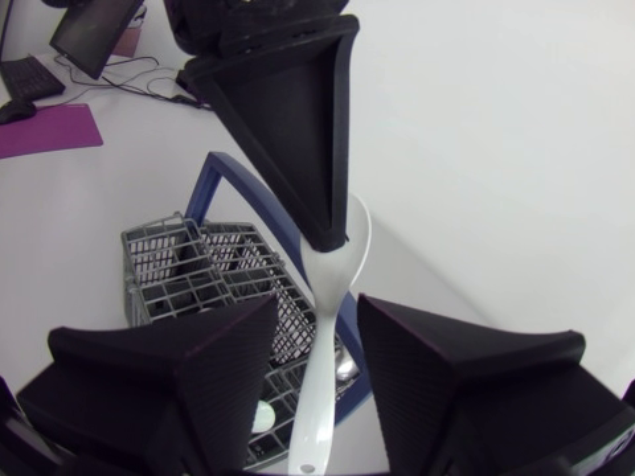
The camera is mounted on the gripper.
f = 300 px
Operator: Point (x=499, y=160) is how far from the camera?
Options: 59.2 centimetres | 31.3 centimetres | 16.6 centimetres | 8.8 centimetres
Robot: 59.2 centimetres
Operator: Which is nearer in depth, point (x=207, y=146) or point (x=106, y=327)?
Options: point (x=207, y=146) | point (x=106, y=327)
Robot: point (x=106, y=327)
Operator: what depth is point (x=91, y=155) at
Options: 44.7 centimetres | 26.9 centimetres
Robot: 44.7 centimetres
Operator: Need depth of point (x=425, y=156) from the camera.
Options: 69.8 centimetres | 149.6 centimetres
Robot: 69.8 centimetres
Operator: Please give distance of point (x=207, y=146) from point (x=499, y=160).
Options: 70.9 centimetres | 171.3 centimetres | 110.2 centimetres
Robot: 70.9 centimetres
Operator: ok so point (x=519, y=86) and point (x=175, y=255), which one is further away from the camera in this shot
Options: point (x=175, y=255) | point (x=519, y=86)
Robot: point (x=519, y=86)
